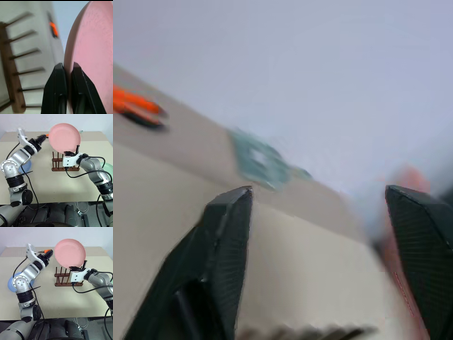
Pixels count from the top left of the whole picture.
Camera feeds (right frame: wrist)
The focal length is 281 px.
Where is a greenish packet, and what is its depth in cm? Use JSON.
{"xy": [260, 161], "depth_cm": 58.7}
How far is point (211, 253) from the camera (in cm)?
6.3
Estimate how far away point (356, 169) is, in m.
0.848
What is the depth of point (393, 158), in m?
0.859
